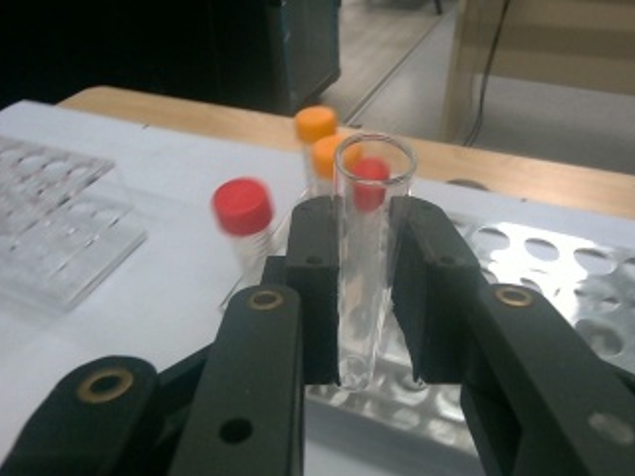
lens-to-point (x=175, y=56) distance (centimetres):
142.2
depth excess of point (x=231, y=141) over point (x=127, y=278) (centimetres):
13.7
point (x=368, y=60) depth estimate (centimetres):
244.4
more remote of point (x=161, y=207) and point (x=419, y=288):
point (x=161, y=207)
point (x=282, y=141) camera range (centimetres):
48.9
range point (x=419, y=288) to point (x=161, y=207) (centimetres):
33.8
